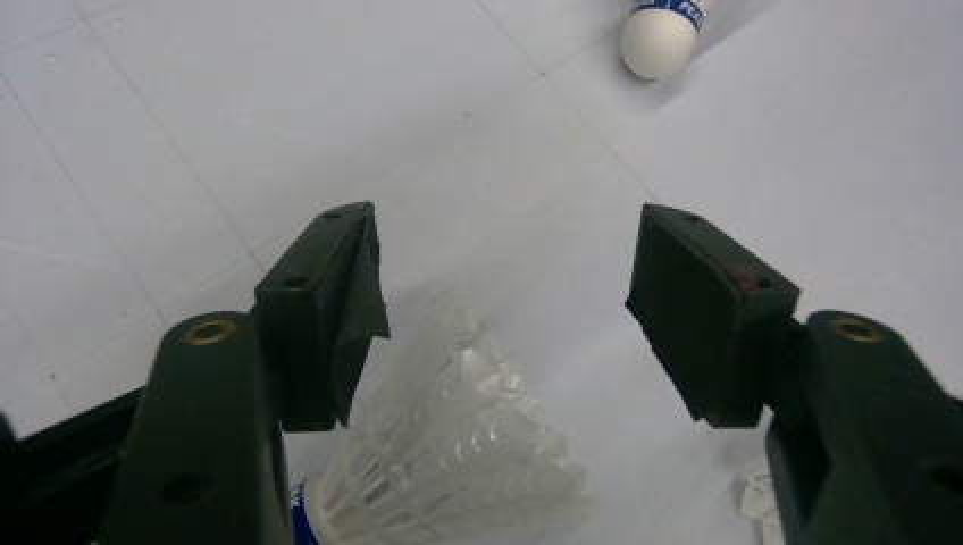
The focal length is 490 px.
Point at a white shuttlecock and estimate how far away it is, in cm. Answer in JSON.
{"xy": [664, 23], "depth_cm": 16.8}
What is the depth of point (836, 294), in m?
0.175
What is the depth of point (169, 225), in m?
0.151
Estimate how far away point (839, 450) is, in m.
0.059
